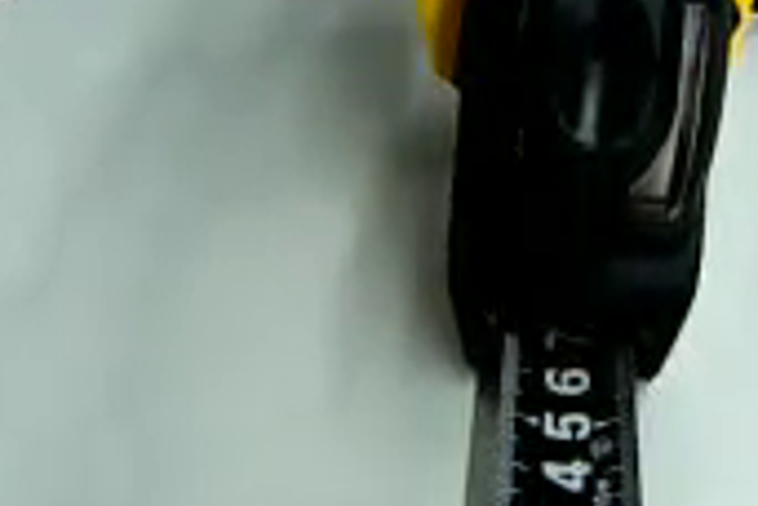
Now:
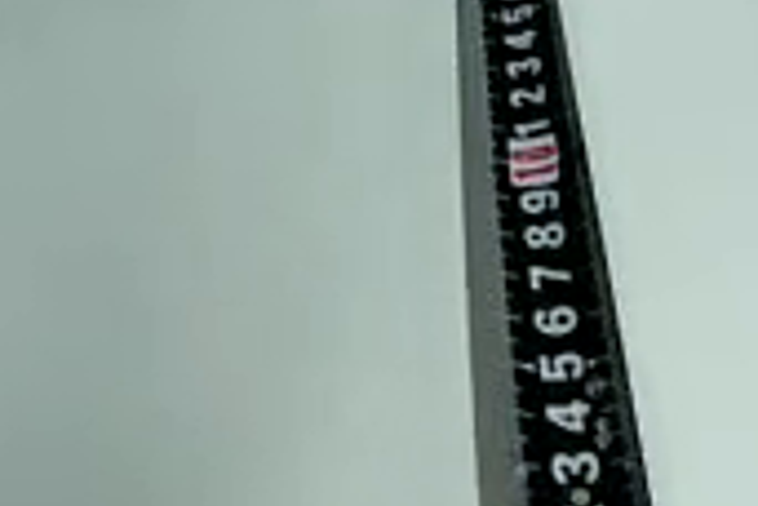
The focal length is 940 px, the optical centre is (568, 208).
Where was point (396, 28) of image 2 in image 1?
out of view
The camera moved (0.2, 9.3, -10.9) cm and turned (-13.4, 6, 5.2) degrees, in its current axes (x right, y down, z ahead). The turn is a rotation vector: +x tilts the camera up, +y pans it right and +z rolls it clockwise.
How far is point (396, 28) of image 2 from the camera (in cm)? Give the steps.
Same point in image 1: out of view, so can't triangulate
Depth by eye ≈ 23.8 cm
